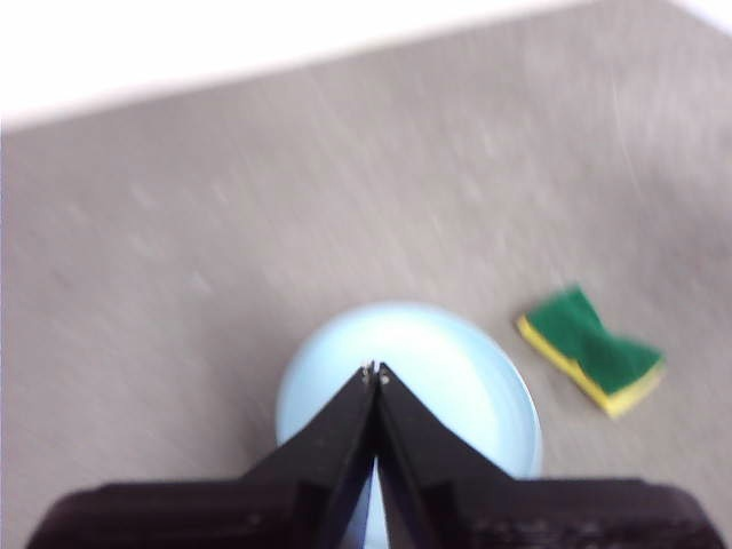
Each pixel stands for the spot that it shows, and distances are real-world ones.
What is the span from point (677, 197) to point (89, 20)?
73.4 cm

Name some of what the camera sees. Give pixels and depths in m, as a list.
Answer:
- plate [458,379]: 0.456 m
- cloth [591,349]: 0.452 m

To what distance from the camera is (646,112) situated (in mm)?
747

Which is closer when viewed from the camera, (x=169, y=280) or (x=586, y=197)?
(x=169, y=280)

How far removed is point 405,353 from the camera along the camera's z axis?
0.470 meters

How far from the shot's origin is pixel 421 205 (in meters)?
0.605

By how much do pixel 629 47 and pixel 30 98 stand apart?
0.888 meters

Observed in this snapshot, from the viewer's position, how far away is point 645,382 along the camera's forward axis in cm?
43.8

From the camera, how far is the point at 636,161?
2.214 feet

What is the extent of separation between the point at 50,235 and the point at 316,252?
0.909 ft

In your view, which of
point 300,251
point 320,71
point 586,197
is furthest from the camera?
point 320,71

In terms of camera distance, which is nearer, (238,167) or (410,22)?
(238,167)

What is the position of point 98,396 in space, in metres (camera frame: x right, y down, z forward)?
(-0.229, 0.101, 0.434)

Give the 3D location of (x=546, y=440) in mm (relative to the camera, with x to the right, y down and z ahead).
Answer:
(142, 137, 431)

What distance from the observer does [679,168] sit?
2.199ft

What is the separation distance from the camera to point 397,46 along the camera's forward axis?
2.701 feet

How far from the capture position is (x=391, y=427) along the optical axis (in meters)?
0.098

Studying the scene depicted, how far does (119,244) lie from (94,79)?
264 mm
